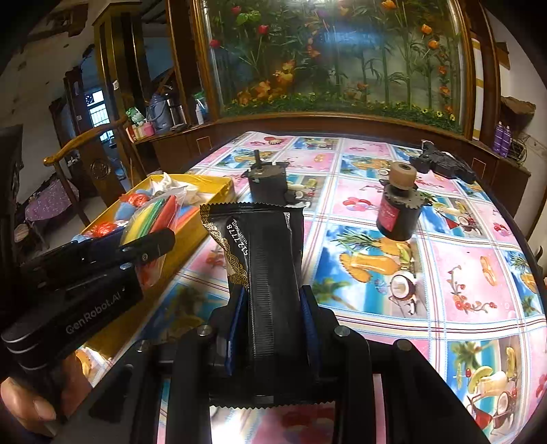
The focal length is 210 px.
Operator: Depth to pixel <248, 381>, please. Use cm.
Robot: 7.0 centimeters
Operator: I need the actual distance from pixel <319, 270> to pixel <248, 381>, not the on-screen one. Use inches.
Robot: 6.5 inches
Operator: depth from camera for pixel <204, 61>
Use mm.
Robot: 1075 millimeters
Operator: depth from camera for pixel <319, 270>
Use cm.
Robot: 22.3 centimeters
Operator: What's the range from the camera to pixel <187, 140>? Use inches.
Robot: 55.1 inches
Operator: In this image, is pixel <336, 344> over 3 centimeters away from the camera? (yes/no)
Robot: yes
